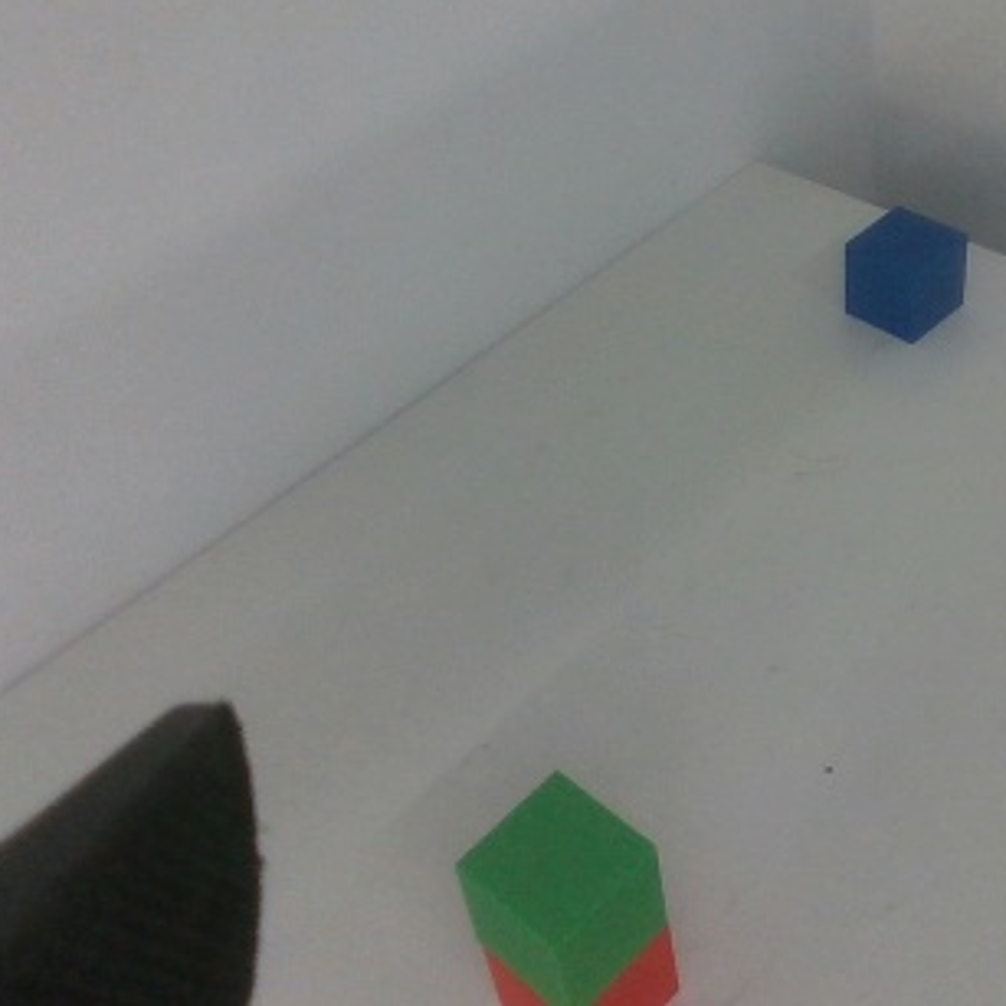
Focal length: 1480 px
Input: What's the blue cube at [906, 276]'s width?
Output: ~0.075 m
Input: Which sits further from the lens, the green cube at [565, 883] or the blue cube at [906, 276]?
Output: the blue cube
